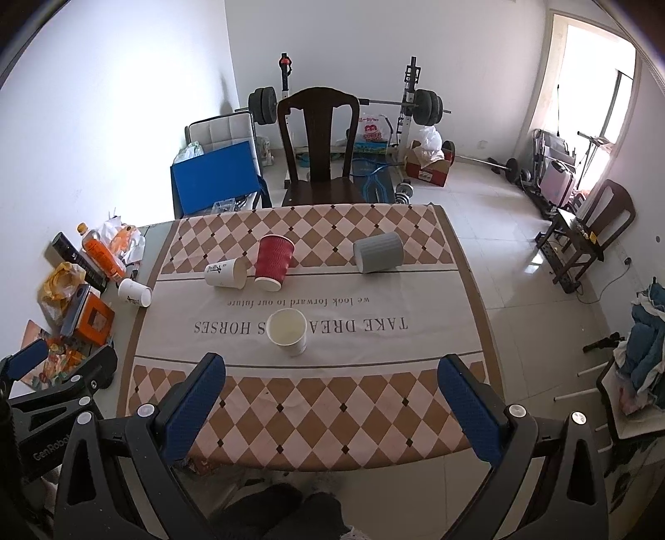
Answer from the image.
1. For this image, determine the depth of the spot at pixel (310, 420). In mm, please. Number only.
433
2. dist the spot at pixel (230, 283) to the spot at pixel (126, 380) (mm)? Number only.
386
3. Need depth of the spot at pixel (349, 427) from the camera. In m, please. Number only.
0.425
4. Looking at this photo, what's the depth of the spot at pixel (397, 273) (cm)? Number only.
62.3
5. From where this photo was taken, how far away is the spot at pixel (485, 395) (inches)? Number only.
3.0
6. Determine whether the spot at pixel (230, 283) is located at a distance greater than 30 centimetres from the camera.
Yes.
